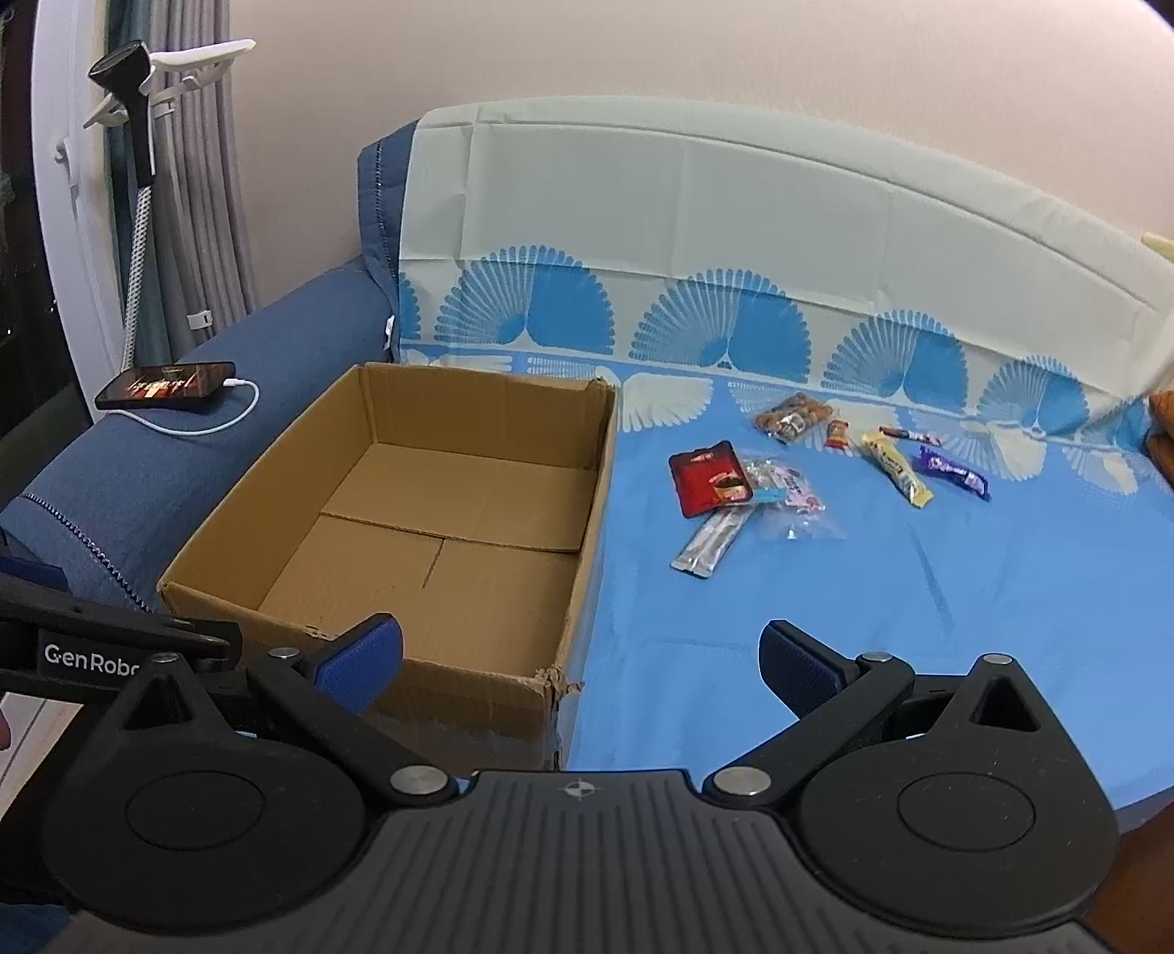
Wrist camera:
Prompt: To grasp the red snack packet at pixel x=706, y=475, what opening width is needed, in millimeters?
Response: approximately 78 millimeters

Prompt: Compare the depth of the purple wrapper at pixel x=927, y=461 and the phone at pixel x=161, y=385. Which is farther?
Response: the purple wrapper

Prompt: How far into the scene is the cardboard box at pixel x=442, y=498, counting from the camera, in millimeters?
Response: approximately 541 millimeters

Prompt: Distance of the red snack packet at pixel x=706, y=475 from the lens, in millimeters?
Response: approximately 608 millimeters

